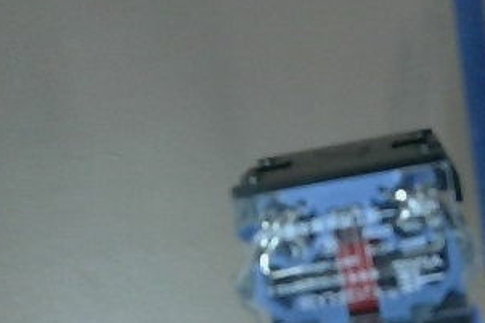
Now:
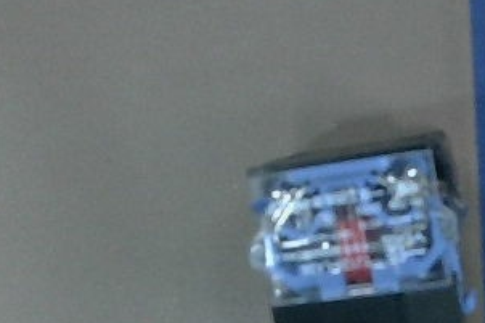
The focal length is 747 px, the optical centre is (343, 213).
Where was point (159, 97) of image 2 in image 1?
out of view
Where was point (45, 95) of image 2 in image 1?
out of view
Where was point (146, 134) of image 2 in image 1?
out of view
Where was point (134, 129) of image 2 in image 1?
out of view
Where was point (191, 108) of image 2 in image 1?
out of view
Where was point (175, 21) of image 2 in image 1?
out of view
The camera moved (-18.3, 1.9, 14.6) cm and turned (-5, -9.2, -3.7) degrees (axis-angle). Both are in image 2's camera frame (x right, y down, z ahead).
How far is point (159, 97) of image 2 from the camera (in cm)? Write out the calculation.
In image 1: out of view, so can't triangulate
Depth by eye ≈ 15.8 cm
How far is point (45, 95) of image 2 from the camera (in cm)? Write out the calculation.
In image 1: out of view, so can't triangulate
Depth by eye ≈ 16.2 cm
